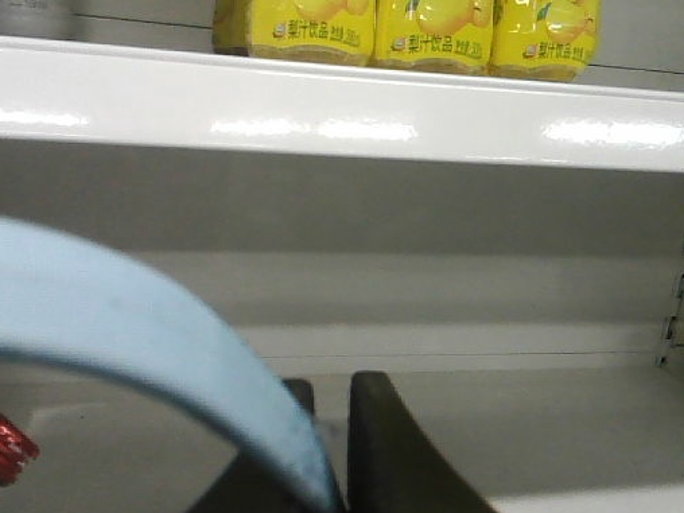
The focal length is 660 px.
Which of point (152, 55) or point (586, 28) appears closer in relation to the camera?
point (152, 55)

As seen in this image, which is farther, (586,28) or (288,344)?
(288,344)

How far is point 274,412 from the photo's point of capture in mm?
83

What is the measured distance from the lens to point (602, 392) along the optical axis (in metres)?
0.68

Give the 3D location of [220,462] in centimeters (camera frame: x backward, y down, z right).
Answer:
(-52.1, 16.1, -9.6)

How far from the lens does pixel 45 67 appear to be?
21.0 centimetres

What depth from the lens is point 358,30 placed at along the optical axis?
0.32m

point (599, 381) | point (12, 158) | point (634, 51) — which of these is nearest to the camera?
point (12, 158)

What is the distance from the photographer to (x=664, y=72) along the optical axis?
0.65m

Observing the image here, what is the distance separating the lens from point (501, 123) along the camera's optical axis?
254 mm

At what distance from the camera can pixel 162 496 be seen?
479 millimetres

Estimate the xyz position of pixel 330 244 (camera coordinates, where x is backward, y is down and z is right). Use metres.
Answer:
(-0.628, -0.011, -0.011)

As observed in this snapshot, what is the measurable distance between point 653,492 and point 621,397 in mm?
156

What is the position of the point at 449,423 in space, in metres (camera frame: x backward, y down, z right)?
(-0.603, 0.151, 0.096)

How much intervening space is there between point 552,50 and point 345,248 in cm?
32.5

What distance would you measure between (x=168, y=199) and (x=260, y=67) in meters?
0.37

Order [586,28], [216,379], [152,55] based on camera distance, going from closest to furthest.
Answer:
[216,379]
[152,55]
[586,28]

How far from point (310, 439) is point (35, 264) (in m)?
0.04

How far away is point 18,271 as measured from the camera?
7.5 centimetres

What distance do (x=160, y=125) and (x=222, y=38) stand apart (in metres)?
0.17

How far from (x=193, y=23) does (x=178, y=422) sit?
33.3 cm

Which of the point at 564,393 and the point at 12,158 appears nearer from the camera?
the point at 12,158

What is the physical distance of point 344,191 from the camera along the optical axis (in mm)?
614
